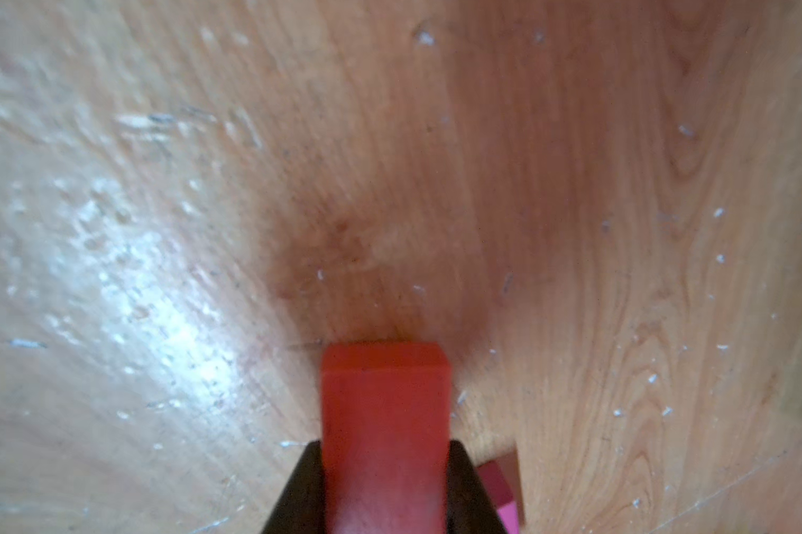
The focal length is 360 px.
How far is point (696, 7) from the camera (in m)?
0.078
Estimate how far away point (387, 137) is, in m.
0.074
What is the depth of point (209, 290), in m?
0.078
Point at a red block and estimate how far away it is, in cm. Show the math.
Position in the image: (386, 384)
Edges: (323, 464), (446, 464)
Apparent span = 446 - 323 = 123 px
Physical span: about 2.9 cm
Distance = focal length * physical span / apparent span = 360 * 2.9 / 123 = 8.5 cm
